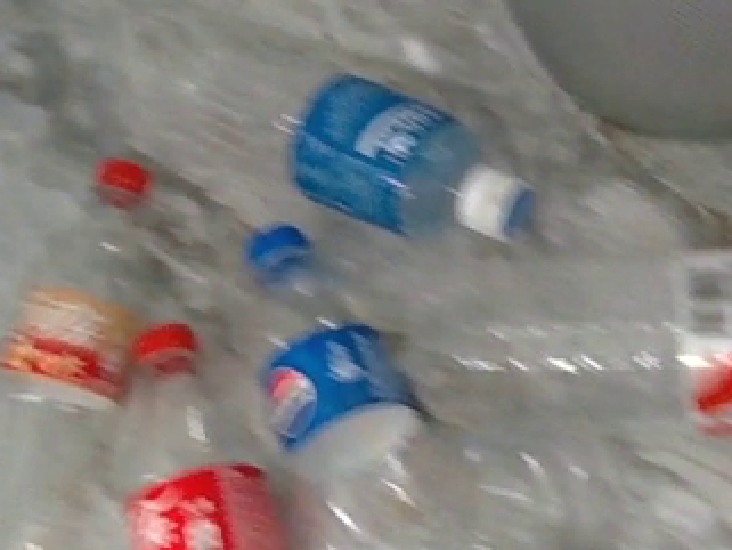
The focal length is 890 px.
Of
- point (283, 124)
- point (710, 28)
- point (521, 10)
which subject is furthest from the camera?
point (283, 124)

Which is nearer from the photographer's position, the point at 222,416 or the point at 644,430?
the point at 644,430

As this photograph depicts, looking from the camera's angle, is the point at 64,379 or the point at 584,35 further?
the point at 64,379

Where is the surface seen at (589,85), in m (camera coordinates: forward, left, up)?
(0.405, -0.104, 0.088)

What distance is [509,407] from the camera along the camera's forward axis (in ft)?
1.308

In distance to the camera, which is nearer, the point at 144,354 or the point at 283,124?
the point at 144,354

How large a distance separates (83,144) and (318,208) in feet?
0.619

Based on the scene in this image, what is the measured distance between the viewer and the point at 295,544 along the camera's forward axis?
41.5 centimetres

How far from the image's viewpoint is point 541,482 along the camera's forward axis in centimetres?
38.1

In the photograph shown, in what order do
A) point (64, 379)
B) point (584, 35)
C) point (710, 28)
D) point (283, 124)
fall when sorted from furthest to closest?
1. point (283, 124)
2. point (64, 379)
3. point (584, 35)
4. point (710, 28)

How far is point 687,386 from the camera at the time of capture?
31.8cm

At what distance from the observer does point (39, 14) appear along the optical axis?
650 mm

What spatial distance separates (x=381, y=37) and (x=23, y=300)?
0.869ft

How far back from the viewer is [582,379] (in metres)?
0.390

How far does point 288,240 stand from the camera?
0.428m

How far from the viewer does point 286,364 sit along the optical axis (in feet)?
1.253

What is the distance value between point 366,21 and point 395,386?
0.796 ft

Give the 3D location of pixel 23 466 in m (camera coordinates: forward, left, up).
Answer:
(0.493, 0.182, -0.101)

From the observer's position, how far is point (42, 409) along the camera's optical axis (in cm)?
50.3

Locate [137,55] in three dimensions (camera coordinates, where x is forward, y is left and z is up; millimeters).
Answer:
(588, 152, 147)

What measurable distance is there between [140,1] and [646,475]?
0.455m

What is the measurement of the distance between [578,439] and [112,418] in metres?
0.244

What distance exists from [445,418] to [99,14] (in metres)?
0.398
